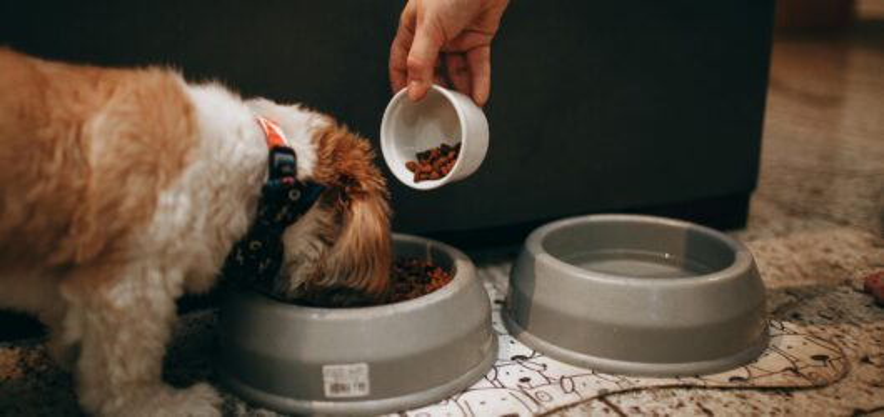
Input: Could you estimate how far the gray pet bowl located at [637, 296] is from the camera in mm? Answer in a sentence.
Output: The camera is 933 mm from the gray pet bowl located at [637, 296].
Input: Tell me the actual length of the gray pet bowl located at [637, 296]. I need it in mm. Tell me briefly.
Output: Roughly 200 mm.
